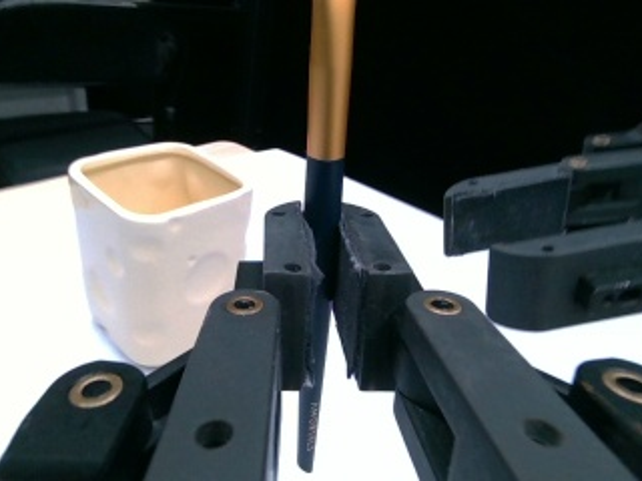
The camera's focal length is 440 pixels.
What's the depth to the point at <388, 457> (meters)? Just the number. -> 0.241
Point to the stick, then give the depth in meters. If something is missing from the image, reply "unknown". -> <328, 83>, 0.073 metres
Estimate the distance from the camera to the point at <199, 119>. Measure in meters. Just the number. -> 1.462
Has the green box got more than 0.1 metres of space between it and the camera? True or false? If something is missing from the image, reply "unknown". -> unknown
